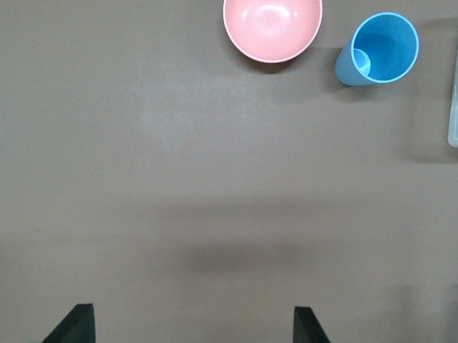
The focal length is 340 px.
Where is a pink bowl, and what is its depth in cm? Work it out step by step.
Position in the image: (272, 16)
Edges: (224, 21), (320, 21)
Size in pixels = 320 - 224 = 96 px
True size: about 13.3 cm
Depth = focal length * true size / size in pixels = 340 * 13.3 / 96 = 47.1 cm
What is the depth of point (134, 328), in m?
0.580
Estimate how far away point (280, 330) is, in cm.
57.5
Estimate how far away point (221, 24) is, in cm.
51.2
